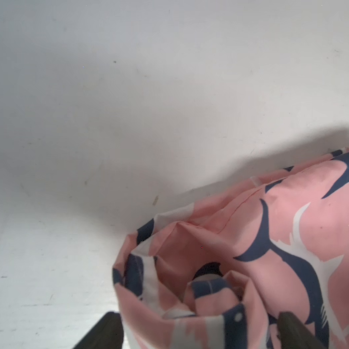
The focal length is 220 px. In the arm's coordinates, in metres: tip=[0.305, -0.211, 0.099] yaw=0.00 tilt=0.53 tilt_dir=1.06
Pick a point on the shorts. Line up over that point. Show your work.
Shorts: pixel (317, 242)
Going straight down, the gripper lands at: (173, 262)
Gap right in the image ~ 0.120 m
Gap up in the image ~ 0.012 m
Image right, in the arm's axes = (cos(yaw), sin(yaw)) = (cos(0.00), sin(0.00)) = (1.000, 0.000)
Image up, in the arm's axes = (-sin(yaw), cos(yaw)) = (0.000, 1.000)
Move = gap right * image right + gap up * image up = 0.120 * (1.000, 0.000) + 0.012 * (0.000, 1.000) = (0.120, 0.012) m
Target = tip + move = (0.305, -0.211) + (0.120, 0.012) = (0.425, -0.199) m
Distance to move = sqrt(0.120**2 + 0.012**2) = 0.121 m
Lined up before the move (within 0.02 m)? 0.121 >= 0.02, so no
